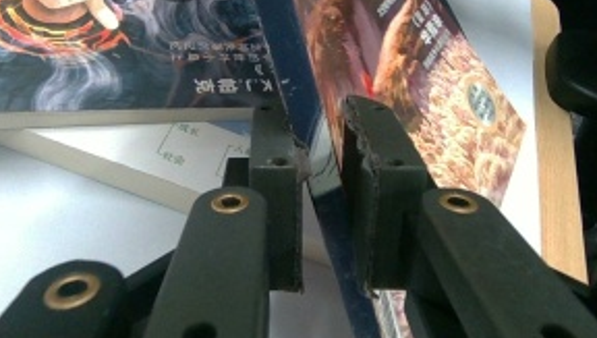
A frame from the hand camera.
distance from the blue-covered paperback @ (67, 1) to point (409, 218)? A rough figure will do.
They're about 0.17 metres apart.
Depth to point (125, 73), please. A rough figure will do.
It's roughly 0.17 metres from the lens.
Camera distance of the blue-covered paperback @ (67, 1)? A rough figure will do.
Roughly 0.18 metres from the viewpoint.
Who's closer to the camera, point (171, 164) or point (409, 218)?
Point (409, 218), I think.
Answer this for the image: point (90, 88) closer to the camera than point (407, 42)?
yes
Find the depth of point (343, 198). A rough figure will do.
About 0.10 metres.
